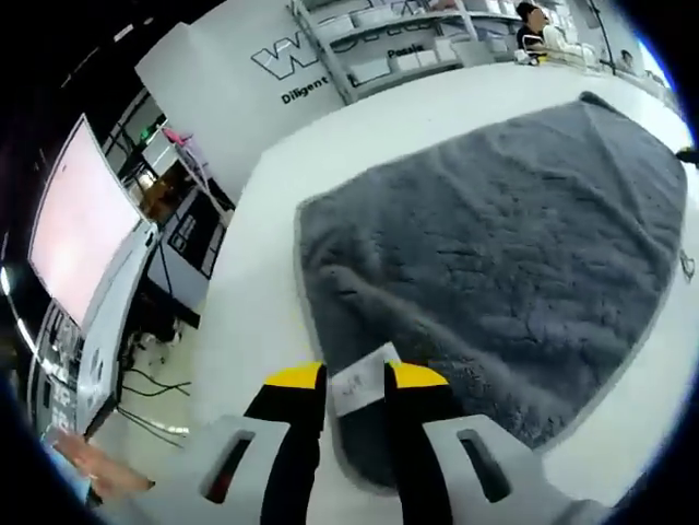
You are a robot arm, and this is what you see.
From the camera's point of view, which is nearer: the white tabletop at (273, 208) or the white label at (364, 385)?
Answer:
white label
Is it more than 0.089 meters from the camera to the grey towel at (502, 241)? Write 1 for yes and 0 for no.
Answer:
1
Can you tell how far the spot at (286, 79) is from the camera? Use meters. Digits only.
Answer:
1.796
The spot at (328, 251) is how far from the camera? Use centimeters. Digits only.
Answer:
22.9
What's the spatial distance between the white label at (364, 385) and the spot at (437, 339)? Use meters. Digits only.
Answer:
0.055
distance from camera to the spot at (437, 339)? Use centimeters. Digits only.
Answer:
13.1
